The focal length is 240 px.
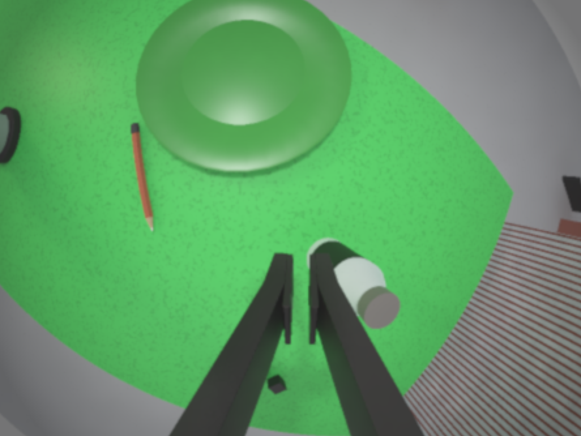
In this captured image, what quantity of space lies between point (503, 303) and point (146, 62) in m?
0.810

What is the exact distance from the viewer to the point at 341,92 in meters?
0.244

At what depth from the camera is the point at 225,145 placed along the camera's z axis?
9.35 inches

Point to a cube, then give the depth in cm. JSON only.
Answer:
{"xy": [276, 384], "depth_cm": 28.1}

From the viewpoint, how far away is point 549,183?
1365 millimetres

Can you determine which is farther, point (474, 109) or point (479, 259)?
point (474, 109)

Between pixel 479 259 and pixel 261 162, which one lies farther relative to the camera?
pixel 479 259

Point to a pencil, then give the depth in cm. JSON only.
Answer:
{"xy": [141, 172], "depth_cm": 22.8}

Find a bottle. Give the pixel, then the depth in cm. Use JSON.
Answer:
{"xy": [361, 283], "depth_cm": 17.3}

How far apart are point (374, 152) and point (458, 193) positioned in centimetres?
16.6

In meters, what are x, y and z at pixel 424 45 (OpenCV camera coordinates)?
(0.751, -0.986, 0.980)

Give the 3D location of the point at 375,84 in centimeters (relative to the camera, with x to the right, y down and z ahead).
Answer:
(10.7, -17.2, 26.5)

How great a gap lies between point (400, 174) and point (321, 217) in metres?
0.119

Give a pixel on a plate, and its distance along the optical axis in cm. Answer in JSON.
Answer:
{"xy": [243, 78], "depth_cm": 23.7}

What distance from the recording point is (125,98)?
0.717ft

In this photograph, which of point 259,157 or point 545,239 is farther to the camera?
point 545,239

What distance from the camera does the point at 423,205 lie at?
300mm

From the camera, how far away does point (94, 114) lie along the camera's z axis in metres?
0.213

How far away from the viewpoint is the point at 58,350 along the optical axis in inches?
33.97

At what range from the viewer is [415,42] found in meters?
0.970

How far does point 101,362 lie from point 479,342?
787 mm
